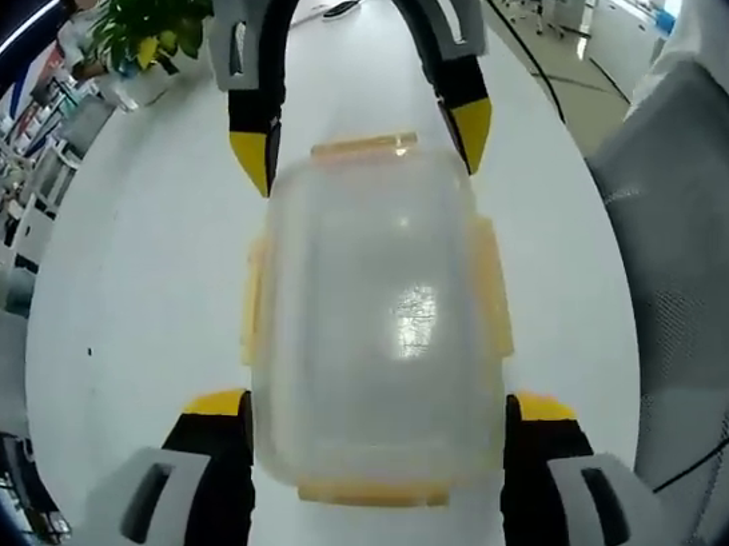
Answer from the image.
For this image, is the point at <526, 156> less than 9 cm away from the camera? No
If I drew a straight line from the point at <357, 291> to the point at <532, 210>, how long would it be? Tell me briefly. Around 15.3 cm.
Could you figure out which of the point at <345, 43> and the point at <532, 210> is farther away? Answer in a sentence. The point at <345, 43>, it's more distant.
